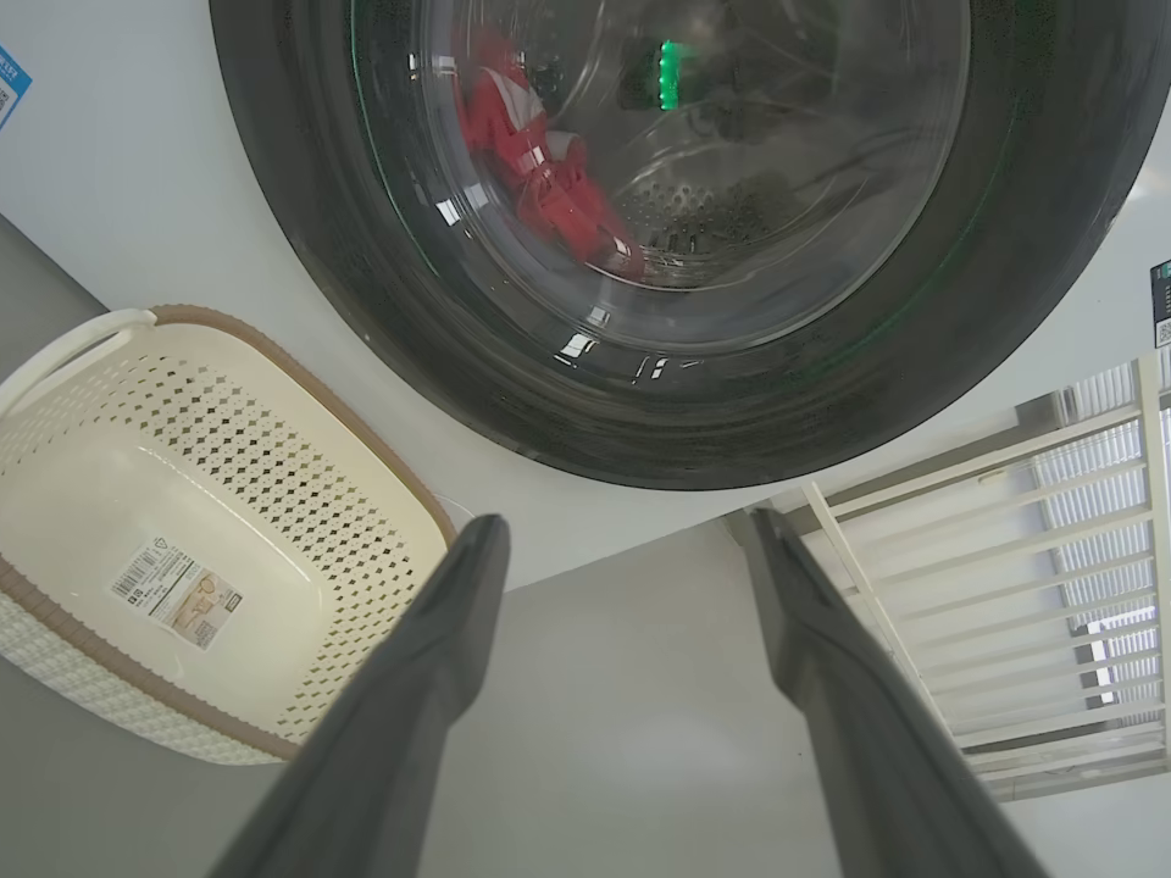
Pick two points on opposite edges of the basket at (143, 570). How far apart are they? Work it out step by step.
Physical span ≈ 23.9 cm
Opposite edges: (52, 686), (303, 369)
Span in pixels = sqrt((303 - 52)^2 + (686 - 369)^2) = 404 px
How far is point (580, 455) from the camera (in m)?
0.433
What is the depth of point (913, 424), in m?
0.395
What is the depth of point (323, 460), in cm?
47.8
